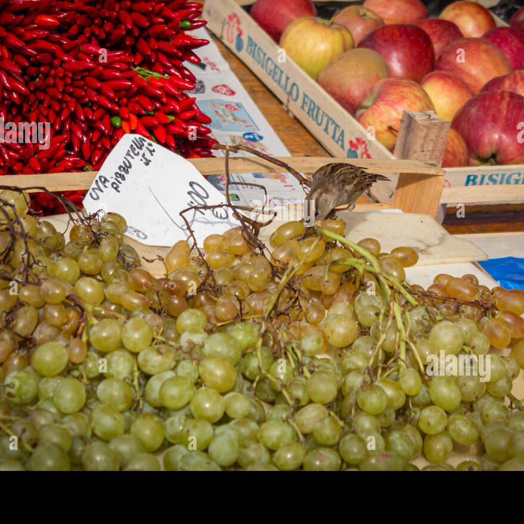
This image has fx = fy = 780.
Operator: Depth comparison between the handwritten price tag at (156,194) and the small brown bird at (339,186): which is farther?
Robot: handwritten price tag
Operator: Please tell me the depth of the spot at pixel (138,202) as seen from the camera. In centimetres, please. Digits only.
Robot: 84.4
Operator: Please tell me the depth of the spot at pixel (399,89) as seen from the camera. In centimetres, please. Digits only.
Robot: 114.2
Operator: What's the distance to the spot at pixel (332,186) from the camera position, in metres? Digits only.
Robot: 0.730
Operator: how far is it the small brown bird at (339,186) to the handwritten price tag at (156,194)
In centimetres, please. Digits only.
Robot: 22.2
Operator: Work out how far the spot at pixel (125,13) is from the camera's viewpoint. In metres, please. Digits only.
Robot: 0.923
